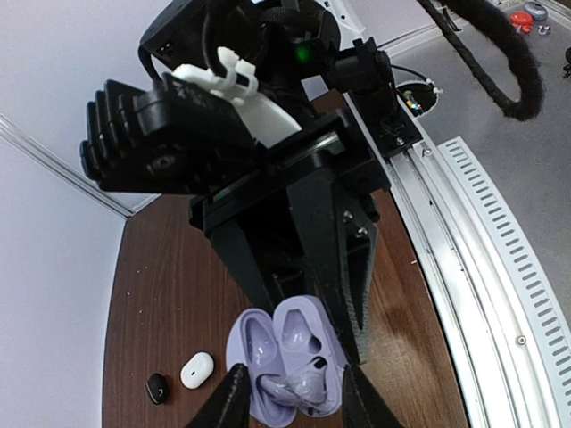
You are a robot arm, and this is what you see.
Input: From the camera's viewpoint, is the point at x=364, y=390 closer in than the point at x=55, y=149? Write 1 for yes and 0 for no.
Output: 1
Input: From the camera's viewpoint, is the point at x=347, y=113 closer in than the point at x=493, y=179? Write 1 for yes and 0 for no.
Output: 1
Input: From the camera's viewpoint, is the point at x=229, y=351 closer in than the point at x=238, y=184? Write 1 for yes and 0 for no.
Output: 1
Input: Range to the point at x=103, y=160? [centimetres]
Output: 6.6 centimetres
Input: Checking: how far is the point at x=229, y=351 from the point at x=493, y=179? [centimetres]
Output: 36.5 centimetres
Input: how far between the point at x=347, y=113 and the point at x=364, y=390
[centimetres]
Output: 10.8 centimetres
